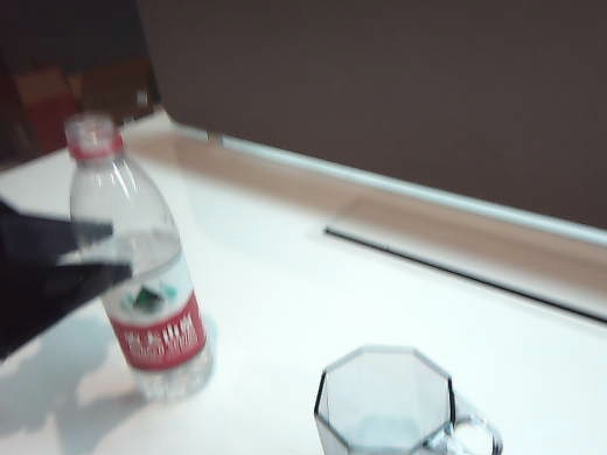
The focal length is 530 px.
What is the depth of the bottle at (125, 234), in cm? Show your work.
Physical size ≈ 22.7 cm
Opposite edges: (81, 115), (186, 395)
Size in the image = sqrt((186 - 81)^2 + (395 - 115)^2) = 299 px
Distance from the camera = focal length * physical size / size in the image = 530 * 22.7 / 299 = 40.2 cm
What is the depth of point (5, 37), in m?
2.264
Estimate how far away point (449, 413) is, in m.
0.295
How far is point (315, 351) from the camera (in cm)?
47.8
